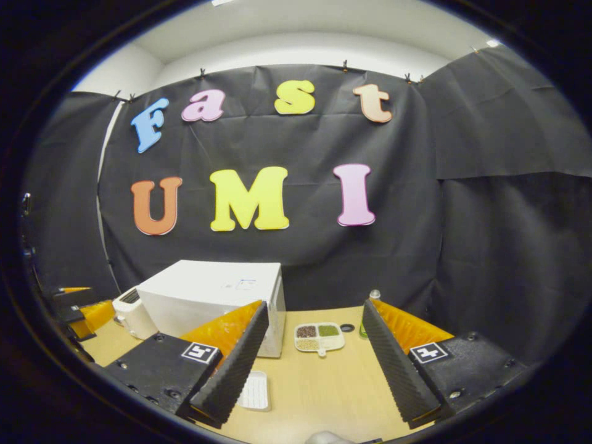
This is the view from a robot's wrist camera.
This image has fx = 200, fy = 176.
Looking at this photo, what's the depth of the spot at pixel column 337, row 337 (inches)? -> 21.6 in
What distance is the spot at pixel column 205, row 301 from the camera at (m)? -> 0.413 m
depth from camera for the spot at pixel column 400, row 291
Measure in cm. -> 85.1 cm
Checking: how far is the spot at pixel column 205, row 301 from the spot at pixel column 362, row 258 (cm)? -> 68.0 cm
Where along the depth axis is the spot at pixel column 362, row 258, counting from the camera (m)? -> 0.841 m
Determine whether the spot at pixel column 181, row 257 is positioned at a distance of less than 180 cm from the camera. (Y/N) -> Y
